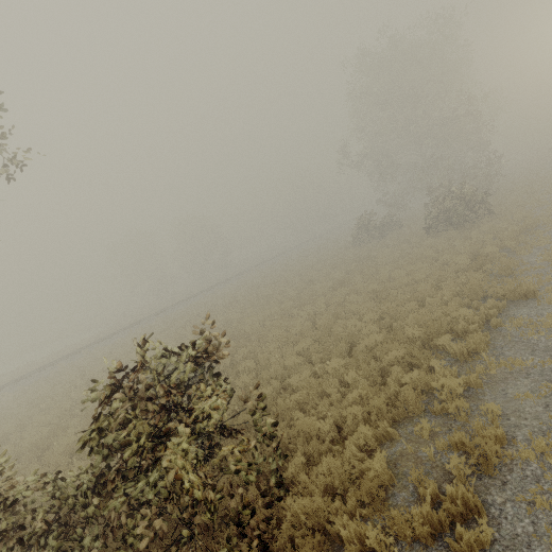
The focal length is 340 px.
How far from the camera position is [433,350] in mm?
9603

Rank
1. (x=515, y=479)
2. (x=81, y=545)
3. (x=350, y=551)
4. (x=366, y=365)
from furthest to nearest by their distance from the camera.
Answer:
(x=366, y=365) → (x=81, y=545) → (x=515, y=479) → (x=350, y=551)

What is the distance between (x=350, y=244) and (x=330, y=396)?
1096 inches

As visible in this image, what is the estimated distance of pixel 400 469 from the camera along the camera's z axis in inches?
233

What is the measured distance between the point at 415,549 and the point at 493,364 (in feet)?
15.5

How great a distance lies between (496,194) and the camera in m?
31.7

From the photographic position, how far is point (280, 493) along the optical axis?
5980mm

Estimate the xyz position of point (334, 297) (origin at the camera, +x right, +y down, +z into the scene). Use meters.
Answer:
(2.84, 1.10, 16.65)

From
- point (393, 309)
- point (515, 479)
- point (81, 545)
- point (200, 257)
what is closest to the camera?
point (515, 479)

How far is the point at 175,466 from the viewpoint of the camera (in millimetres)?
4286

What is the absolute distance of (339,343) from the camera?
11741 millimetres

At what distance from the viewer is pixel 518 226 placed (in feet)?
58.9

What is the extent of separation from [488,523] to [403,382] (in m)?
3.60

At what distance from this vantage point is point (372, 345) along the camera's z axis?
34.6 ft

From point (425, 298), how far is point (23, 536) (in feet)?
43.0

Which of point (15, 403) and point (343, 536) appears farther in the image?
point (15, 403)

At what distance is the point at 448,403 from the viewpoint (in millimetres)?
6541

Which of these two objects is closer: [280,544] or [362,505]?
[280,544]

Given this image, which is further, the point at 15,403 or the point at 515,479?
the point at 15,403

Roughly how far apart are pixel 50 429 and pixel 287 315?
11.8 meters

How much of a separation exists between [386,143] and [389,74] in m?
6.45

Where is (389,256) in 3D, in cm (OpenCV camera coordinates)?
(760, -127, 2338)

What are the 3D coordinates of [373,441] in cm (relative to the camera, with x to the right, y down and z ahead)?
(193, 331, 676)
